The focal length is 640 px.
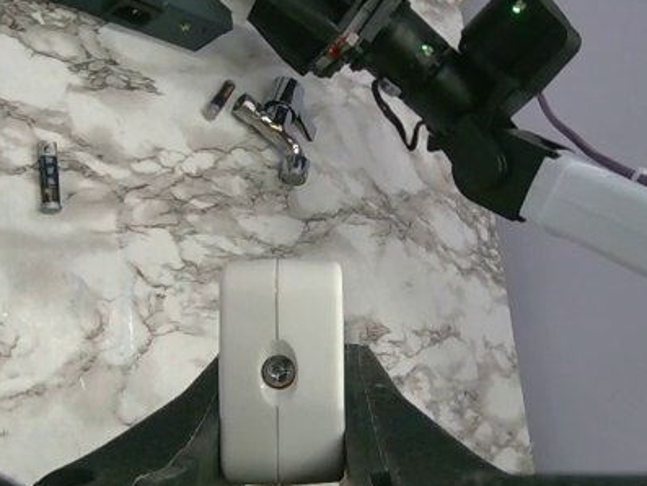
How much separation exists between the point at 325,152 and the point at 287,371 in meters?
0.509

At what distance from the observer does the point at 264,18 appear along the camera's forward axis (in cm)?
49.0

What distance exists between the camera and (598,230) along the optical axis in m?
0.441

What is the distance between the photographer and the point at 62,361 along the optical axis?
35.8 cm

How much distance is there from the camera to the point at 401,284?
65.5cm

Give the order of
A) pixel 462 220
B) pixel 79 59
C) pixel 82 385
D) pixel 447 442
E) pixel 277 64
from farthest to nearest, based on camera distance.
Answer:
1. pixel 462 220
2. pixel 277 64
3. pixel 79 59
4. pixel 82 385
5. pixel 447 442

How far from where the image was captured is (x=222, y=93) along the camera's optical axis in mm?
502

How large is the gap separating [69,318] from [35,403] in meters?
0.051

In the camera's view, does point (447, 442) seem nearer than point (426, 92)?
Yes

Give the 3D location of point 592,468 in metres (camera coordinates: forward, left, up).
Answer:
(0.790, -0.343, -0.287)

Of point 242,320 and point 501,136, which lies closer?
point 242,320

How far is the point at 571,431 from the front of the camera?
0.811 m

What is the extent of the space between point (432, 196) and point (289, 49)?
1.022 feet

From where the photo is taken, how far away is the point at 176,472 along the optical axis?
0.249 ft

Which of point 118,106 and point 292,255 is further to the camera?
point 292,255

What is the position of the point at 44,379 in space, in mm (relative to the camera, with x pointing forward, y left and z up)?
(347, 153, -75)

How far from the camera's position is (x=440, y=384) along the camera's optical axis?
0.672 meters

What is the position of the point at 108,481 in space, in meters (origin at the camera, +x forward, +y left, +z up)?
(0.072, 0.025, -0.028)

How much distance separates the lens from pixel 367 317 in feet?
1.954

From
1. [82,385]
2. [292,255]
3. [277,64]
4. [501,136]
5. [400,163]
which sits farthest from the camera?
[400,163]

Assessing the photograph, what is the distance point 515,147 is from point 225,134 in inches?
8.63

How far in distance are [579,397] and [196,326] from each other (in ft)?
1.896

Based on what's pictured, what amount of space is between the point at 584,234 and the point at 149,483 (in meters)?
0.428
